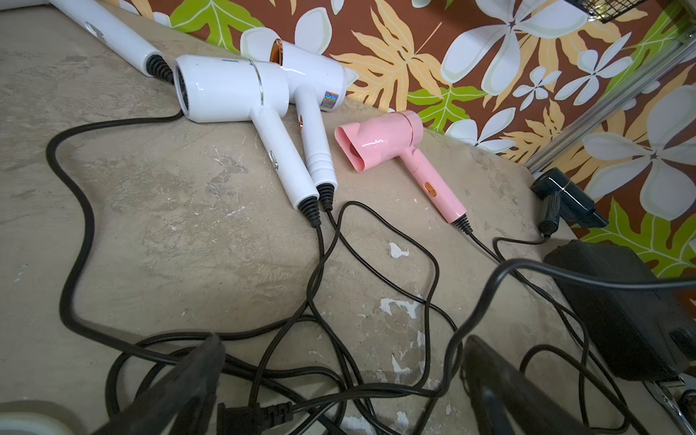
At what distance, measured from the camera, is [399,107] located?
1.898ft

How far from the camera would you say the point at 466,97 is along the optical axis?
0.58 m

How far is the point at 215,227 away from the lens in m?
0.23

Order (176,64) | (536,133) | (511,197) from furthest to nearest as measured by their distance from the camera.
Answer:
(536,133) > (511,197) > (176,64)

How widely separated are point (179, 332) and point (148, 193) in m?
0.13

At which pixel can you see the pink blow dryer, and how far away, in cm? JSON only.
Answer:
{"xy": [379, 142], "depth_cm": 34.6}

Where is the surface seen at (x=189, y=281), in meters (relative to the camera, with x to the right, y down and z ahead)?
(-0.129, 0.052, 0.201)

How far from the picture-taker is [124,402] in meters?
0.15

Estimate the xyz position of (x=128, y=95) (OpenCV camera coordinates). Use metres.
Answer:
(-0.248, -0.126, 0.278)

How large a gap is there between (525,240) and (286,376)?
48.7 cm

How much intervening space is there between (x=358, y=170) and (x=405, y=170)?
0.12m

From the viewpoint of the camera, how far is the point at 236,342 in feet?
0.63

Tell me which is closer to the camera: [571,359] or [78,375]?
[78,375]

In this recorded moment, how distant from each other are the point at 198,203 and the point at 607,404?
553 mm

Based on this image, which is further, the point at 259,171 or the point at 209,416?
the point at 259,171

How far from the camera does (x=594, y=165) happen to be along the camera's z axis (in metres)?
0.64

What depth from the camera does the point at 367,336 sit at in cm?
23.8

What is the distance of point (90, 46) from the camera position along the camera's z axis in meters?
0.29
